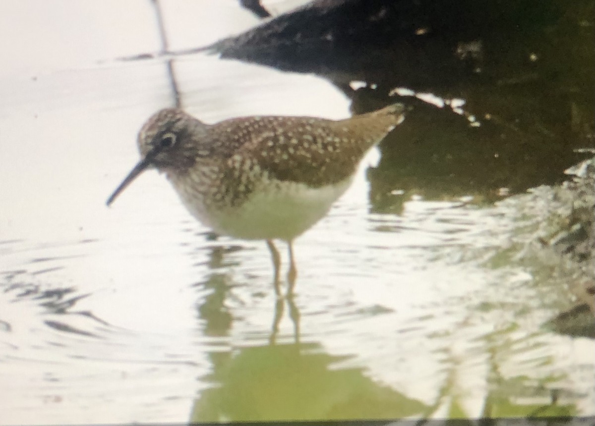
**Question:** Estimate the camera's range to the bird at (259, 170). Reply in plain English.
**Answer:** Measured from the camera, the bird at (259, 170) is 47.0 cm away.

